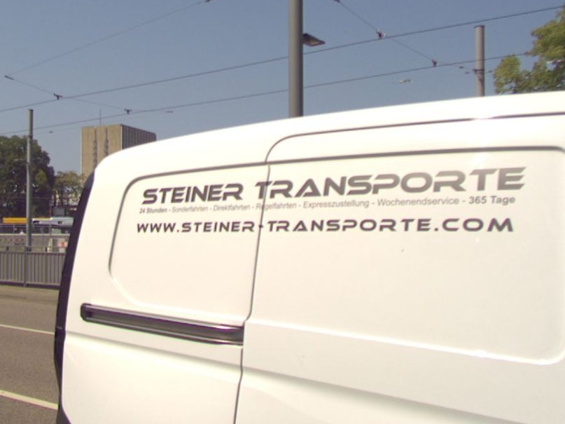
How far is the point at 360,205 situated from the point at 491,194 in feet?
1.01

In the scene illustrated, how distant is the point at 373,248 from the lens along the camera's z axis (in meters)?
1.84

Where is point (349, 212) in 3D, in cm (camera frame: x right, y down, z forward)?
(16, 0, 189)

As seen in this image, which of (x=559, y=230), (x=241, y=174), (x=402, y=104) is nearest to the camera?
(x=559, y=230)

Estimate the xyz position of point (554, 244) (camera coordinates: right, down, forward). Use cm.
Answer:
(57, 7, 166)

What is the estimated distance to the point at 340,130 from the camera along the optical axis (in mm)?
2032

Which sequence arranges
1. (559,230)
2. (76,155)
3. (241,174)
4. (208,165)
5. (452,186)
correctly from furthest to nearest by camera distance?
1. (76,155)
2. (208,165)
3. (241,174)
4. (452,186)
5. (559,230)

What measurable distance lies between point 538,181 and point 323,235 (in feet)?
1.67

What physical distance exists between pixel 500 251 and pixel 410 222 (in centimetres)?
29

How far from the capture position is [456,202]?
187 cm

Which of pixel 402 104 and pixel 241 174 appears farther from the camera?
pixel 241 174

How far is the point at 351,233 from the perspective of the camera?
74.9 inches

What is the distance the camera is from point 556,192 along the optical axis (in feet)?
5.78

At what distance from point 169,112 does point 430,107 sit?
891 mm

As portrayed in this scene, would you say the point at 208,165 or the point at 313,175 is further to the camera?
the point at 208,165

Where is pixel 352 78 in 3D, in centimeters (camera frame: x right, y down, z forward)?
(18, -36, 202)

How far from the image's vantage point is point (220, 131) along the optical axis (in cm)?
231

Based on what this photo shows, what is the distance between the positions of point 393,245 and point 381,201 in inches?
4.2

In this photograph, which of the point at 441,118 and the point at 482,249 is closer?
the point at 482,249

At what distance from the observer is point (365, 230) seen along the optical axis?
1.96 metres

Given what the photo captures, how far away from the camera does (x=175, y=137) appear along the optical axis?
2.43 m

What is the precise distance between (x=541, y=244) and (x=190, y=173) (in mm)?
1101

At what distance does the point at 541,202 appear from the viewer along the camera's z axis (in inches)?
68.1
